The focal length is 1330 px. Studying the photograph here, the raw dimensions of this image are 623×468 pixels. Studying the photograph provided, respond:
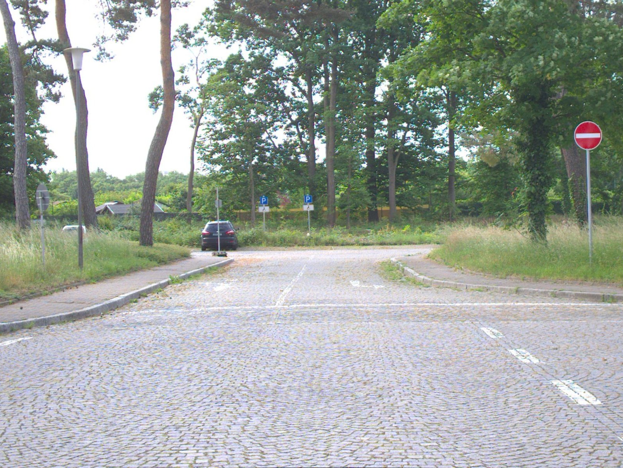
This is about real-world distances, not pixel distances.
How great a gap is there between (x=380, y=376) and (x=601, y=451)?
4171mm

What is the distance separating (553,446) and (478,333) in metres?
8.69

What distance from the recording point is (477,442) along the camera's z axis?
348 inches

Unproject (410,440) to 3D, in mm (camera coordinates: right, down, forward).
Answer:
(665, 1372, 8955)

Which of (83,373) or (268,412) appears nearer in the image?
(268,412)

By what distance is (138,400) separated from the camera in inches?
435

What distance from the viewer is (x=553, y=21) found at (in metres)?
29.7

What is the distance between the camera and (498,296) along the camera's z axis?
2604 centimetres

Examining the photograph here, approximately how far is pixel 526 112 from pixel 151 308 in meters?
12.0

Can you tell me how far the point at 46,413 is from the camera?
10.4m

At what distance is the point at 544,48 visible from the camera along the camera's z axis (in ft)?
104

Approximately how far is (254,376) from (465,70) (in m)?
19.6

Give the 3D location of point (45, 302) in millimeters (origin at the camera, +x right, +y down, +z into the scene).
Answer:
(-4836, 1233, 24342)

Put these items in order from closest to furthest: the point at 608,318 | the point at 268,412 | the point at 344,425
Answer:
the point at 344,425 → the point at 268,412 → the point at 608,318

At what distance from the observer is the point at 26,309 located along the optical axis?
75.1ft

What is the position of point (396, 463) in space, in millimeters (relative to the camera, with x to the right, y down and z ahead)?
(520, 1381, 8107)

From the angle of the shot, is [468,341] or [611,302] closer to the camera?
[468,341]

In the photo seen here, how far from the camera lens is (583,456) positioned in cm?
835

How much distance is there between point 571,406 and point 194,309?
13550mm

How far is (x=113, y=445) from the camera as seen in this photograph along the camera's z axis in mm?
8879

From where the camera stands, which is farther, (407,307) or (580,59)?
(580,59)

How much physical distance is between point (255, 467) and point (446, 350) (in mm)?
7295

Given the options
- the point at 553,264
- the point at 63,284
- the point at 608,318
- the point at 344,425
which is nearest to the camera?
the point at 344,425
